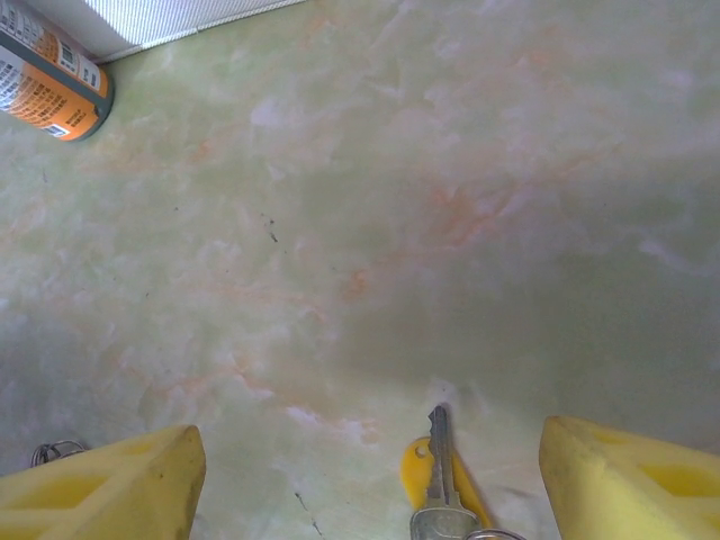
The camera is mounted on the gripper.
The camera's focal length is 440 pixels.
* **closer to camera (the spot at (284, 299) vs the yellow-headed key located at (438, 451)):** the yellow-headed key located at (438, 451)
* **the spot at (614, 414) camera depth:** 13.8 cm
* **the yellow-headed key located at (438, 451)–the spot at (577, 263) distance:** 8.2 cm
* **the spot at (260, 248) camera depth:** 20.6 cm
